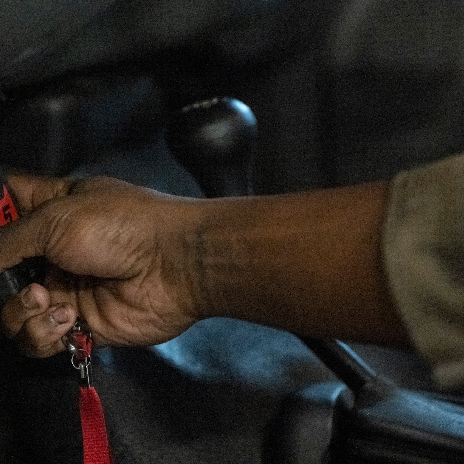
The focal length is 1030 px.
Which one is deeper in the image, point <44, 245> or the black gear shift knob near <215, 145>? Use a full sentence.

From the camera's viewpoint, the farther of the black gear shift knob near <215, 145> and point <44, 245> is the black gear shift knob near <215, 145>.

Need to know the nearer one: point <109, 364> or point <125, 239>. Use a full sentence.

Comparing how far point <109, 364> and point <125, 239> are from the camera, the nearer is point <125, 239>.

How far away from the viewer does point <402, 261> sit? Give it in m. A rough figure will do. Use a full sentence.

Point <402, 261> is at a depth of 0.43 m.

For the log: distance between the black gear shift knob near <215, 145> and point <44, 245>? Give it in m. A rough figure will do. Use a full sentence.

The 3D distance between the black gear shift knob near <215, 145> and point <44, 245> comes to 0.18 m.

